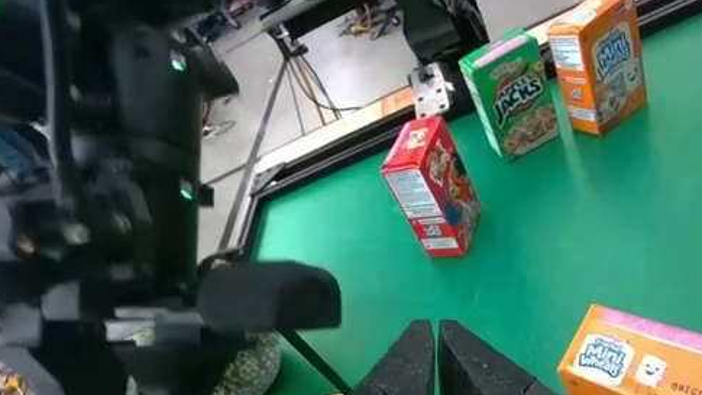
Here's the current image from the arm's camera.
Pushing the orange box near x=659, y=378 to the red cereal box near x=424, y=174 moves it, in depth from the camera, farther
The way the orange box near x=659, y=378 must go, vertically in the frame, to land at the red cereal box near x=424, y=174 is up.
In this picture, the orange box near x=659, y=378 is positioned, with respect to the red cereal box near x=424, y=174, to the right.
